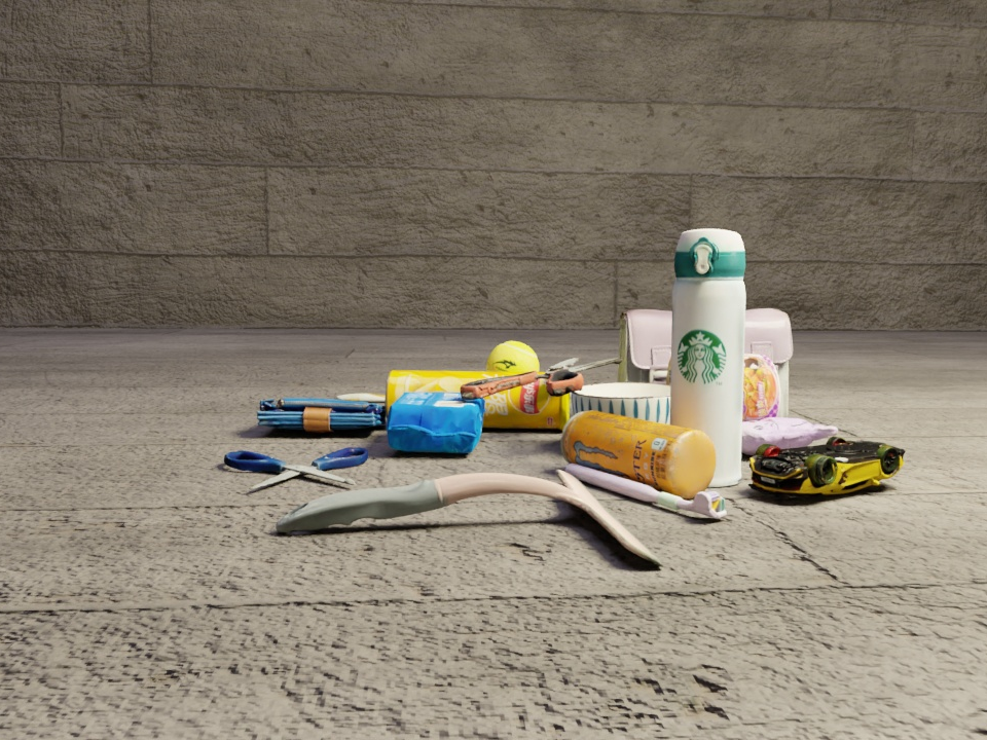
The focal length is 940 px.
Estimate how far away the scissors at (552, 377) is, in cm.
102.6
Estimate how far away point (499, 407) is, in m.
1.07
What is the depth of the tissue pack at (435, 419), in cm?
100.0
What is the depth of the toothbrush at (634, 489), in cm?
78.2
